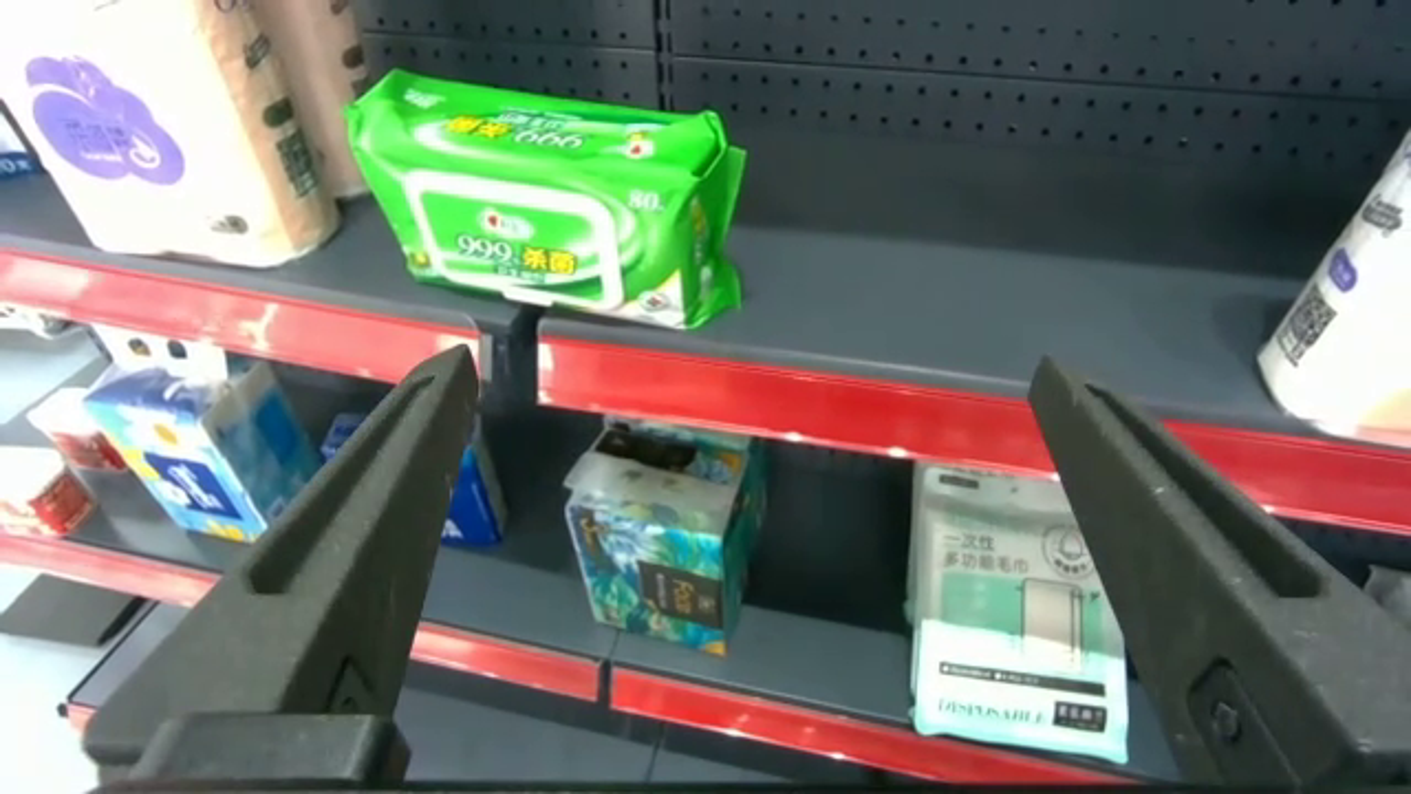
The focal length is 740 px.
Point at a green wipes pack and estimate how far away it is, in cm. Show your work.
Pixel: (552, 188)
Opposite edges: (365, 177), (728, 224)
Size in the image = √((728 - 365)² + (224 - 177)²) = 366 px
Physical size ≈ 19.0 cm
Distance = focal length · physical size / size in the image = 740 · 19.0 / 366 = 38.4 cm
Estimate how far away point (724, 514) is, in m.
0.573
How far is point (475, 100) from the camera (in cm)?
39.0
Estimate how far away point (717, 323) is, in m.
0.407
